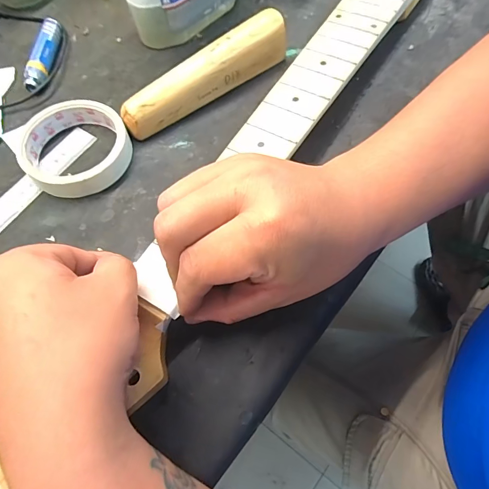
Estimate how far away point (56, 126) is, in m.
0.288
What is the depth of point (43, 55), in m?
0.336
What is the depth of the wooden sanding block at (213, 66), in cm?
31.3
